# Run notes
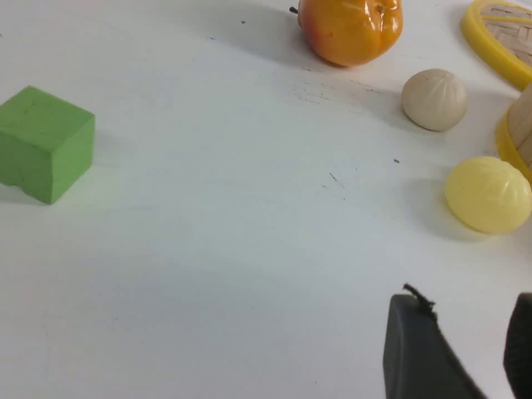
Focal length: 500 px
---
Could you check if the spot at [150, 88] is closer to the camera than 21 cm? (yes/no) no
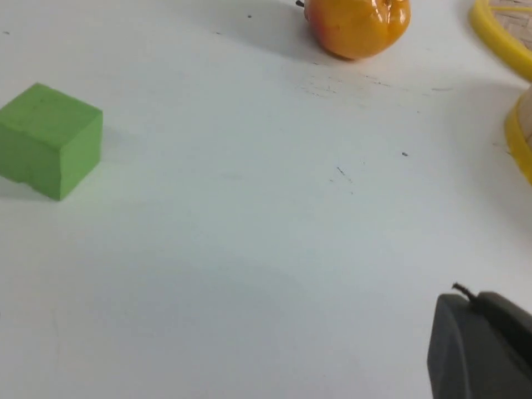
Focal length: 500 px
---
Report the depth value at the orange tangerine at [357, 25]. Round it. about 38 cm
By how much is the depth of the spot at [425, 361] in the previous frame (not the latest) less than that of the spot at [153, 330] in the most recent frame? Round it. 12 cm
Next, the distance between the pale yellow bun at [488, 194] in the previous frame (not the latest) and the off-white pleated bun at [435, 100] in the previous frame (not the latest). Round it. about 10 cm
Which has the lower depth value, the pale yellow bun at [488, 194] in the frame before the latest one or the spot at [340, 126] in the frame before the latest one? the pale yellow bun at [488, 194] in the frame before the latest one
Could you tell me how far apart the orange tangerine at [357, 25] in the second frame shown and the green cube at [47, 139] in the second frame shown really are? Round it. about 25 cm
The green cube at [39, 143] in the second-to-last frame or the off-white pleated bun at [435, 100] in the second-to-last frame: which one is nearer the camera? the green cube
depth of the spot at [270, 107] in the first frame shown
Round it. about 35 cm
